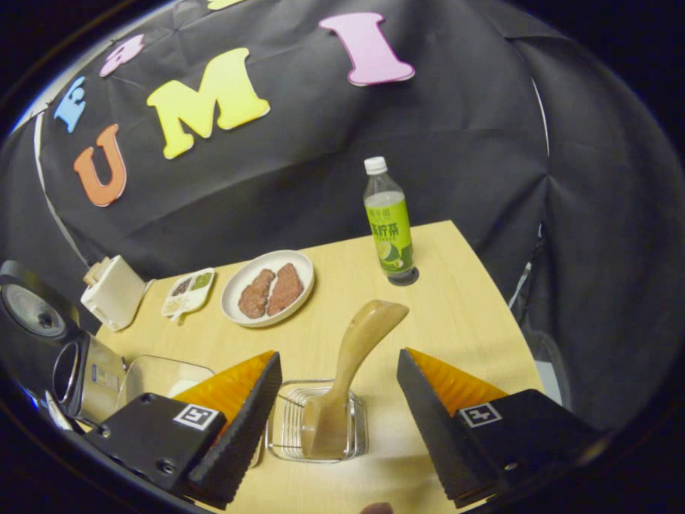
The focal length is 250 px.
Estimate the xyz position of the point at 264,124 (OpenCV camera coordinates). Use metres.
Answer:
(-0.197, -0.385, 0.513)

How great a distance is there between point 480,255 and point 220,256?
86.3 cm

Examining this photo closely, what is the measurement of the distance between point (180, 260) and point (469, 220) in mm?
966

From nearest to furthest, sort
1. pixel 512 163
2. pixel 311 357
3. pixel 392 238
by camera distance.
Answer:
1. pixel 311 357
2. pixel 392 238
3. pixel 512 163

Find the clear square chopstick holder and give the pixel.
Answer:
(290,432)

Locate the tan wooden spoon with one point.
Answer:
(346, 380)

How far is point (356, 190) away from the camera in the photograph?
624mm

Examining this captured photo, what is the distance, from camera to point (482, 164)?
1.793 ft

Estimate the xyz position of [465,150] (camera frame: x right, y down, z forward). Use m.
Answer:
(0.329, -0.323, 0.532)

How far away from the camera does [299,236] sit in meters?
0.704

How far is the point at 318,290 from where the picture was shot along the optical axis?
17.29 inches

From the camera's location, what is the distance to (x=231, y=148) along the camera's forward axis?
1.778ft

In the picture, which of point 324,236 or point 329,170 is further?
point 324,236

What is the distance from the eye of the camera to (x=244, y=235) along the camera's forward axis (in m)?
0.690

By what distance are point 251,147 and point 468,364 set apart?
687 mm

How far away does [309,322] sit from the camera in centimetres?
38.3

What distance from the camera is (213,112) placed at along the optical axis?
0.480 m

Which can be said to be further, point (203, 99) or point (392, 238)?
point (203, 99)

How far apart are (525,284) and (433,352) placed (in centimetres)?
83.7
